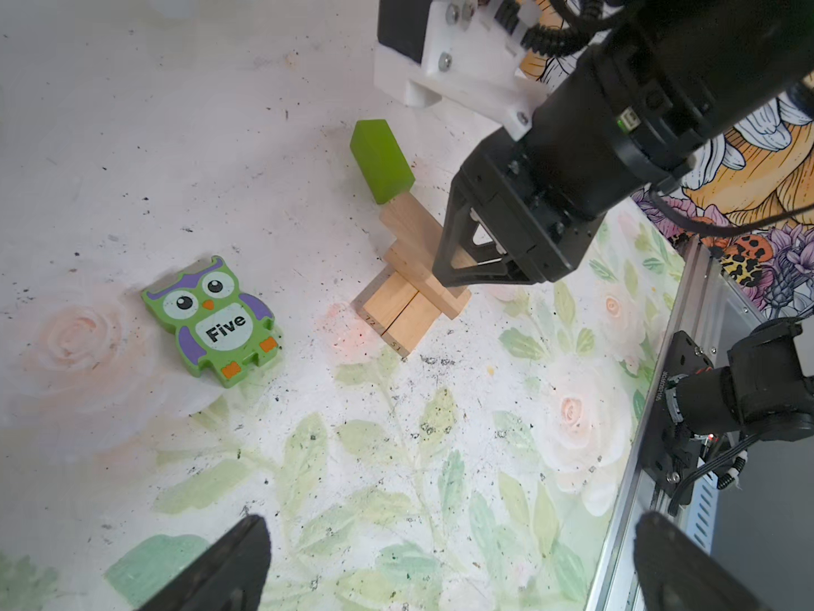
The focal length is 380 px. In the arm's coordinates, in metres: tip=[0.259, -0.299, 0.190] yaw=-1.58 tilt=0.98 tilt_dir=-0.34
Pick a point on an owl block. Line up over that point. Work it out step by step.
Owl block: pixel (220, 322)
Going straight down, the gripper lands at: (327, 523)
Gap right in the picture ≈ -0.082 m
Gap up in the picture ≈ 0.105 m
Picture right, in the arm's axes = (cos(yaw), sin(yaw)) = (cos(-1.58), sin(-1.58)) = (-0.009, -1.000)
Picture up, in the arm's axes = (-sin(yaw), cos(yaw)) = (1.000, -0.009)
Move = gap right * picture right + gap up * picture up = -0.082 * (-0.009, -1.000) + 0.105 * (1.000, -0.009) = (0.106, 0.081) m
Target = tip + move = (0.259, -0.299) + (0.106, 0.081) = (0.365, -0.218) m
Length of the move = sqrt(0.106^2 + 0.081^2) = 0.133 m
Already lined up (within 0.02 m)? 0.133 >= 0.02, so no
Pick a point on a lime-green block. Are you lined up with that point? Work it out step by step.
Lime-green block: pixel (376, 152)
Going straight down, the gripper lands at: (327, 523)
Gap right in the picture ≈ -0.001 m
Gap up in the picture ≈ 0.266 m
Picture right, in the arm's axes = (cos(yaw), sin(yaw)) = (cos(-1.58), sin(-1.58)) = (-0.009, -1.000)
Picture up, in the arm's axes = (-sin(yaw), cos(yaw)) = (1.000, -0.009)
Move = gap right * picture right + gap up * picture up = -0.001 * (-0.009, -1.000) + 0.266 * (1.000, -0.009) = (0.266, -0.001) m
Target = tip + move = (0.259, -0.299) + (0.266, -0.001) = (0.525, -0.300) m
Length of the move = sqrt(0.266^2 + (-0.001)^2) = 0.266 m
Lined up (within 0.02 m)? 0.266 >= 0.02, so no
